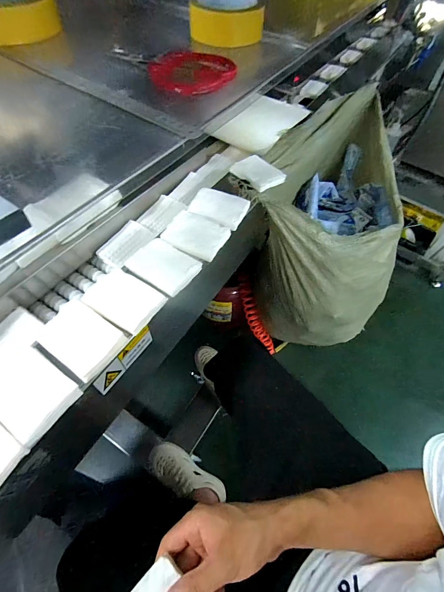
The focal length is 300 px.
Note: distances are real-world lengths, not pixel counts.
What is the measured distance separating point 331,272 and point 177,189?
400 millimetres

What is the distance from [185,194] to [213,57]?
0.989 feet

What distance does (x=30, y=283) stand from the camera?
510 mm

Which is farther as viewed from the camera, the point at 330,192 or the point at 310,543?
the point at 330,192

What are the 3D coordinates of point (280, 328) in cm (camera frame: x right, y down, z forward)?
(20.6, 11.5, 105.1)

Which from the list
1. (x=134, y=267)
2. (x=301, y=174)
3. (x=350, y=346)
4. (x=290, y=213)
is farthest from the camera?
(x=350, y=346)

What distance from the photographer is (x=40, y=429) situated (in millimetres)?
325

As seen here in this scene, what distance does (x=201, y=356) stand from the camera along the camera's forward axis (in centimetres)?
115.3

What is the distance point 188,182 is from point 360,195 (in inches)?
21.25

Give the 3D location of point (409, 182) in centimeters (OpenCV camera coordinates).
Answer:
(89.0, -53.7, 140.8)

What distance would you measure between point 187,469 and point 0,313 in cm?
69.7

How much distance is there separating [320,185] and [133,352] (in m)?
0.758

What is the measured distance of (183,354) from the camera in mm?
1241

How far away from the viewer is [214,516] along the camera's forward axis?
32.8cm

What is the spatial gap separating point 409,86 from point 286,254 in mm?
2058

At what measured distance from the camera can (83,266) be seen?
1.845ft

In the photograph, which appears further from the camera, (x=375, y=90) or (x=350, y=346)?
(x=350, y=346)

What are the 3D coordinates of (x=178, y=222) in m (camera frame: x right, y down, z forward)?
(-0.076, -0.129, 0.520)

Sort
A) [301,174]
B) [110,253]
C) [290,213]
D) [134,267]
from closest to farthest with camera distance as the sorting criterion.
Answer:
1. [134,267]
2. [110,253]
3. [290,213]
4. [301,174]

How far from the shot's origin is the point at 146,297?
43.2cm

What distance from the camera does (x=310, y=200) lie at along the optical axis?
80.7cm

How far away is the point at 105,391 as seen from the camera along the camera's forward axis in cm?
40.8

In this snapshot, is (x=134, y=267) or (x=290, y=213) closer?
(x=134, y=267)
